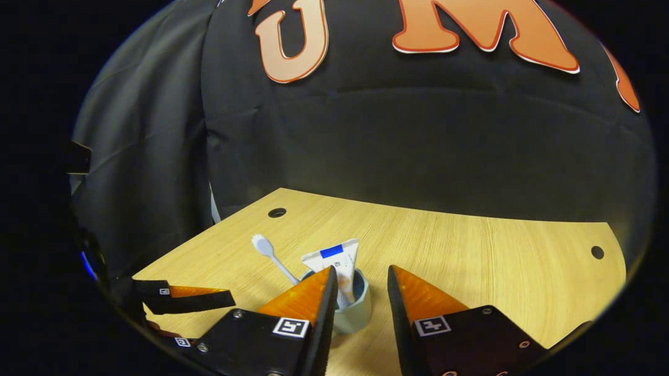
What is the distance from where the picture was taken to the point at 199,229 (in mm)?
777

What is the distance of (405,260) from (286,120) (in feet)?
1.664

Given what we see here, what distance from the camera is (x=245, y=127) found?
25.05 inches

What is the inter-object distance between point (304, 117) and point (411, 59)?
31.6cm

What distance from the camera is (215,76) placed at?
57.4 cm

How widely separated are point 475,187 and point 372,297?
0.322m

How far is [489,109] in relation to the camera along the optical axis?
9.78 inches

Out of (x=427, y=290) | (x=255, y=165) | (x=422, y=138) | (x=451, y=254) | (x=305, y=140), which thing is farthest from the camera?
(x=255, y=165)

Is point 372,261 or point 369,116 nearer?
point 372,261

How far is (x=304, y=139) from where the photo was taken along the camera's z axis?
54.0 centimetres

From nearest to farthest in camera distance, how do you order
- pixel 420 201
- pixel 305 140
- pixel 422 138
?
pixel 422 138
pixel 420 201
pixel 305 140

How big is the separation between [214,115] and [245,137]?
0.670 feet

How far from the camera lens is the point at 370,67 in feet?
1.091

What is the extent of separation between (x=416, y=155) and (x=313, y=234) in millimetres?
298

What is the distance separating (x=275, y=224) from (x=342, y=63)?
0.465m

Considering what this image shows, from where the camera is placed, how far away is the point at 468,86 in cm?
24.8

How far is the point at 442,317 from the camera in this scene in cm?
6.3

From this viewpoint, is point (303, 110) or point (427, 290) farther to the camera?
point (303, 110)

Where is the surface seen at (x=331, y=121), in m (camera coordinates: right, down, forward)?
(-0.010, -0.183, 0.459)

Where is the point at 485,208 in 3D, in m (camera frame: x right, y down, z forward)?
(0.340, 0.057, 0.356)

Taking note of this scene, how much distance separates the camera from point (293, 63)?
0.423 m

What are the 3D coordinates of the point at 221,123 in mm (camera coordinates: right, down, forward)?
(-455, -277, 653)

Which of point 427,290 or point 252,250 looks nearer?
point 427,290
